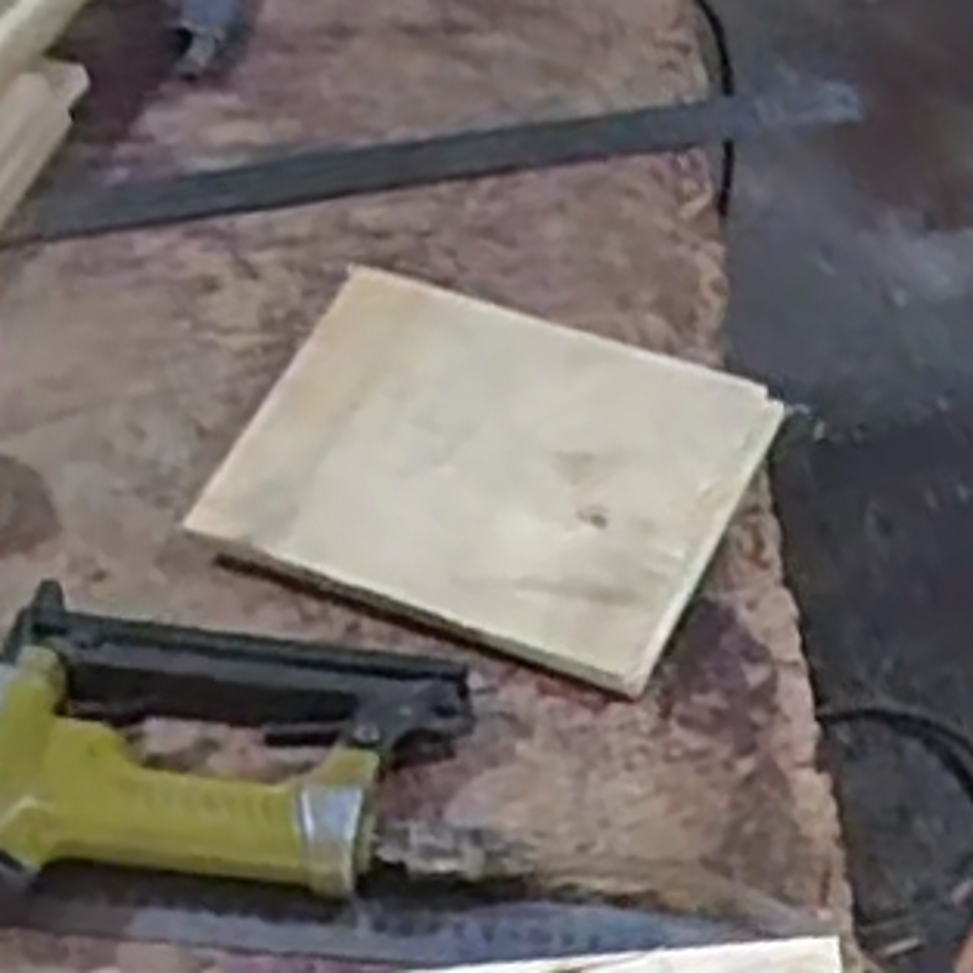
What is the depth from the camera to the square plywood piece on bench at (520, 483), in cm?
82.7
